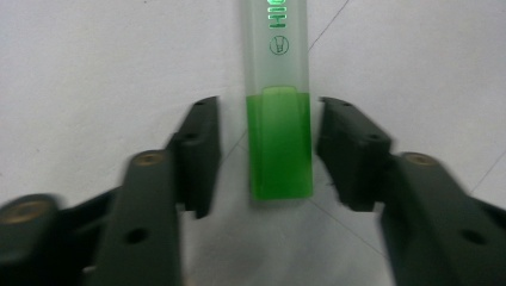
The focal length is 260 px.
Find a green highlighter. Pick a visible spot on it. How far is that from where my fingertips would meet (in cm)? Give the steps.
Where the fingertips would meet: pixel (264, 131), depth ≈ 10.8 cm
Green highlighter: pixel (276, 33), depth ≈ 9.3 cm
Ahead = object depth - fingertip depth = 9.3 - 10.8 = -1.5 cm
Right of the fingertips ≈ 0.4 cm
Down from the fingertips ≈ -3.5 cm
Straight-line distance = sqrt(ahead^2 + right^2 + down^2) = sqrt((-1.5)^2 + 0.4^2 + (-3.5)^2) = 3.8 cm
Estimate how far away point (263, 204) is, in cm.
10.8
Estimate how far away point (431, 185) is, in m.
0.062
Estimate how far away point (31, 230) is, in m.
0.052
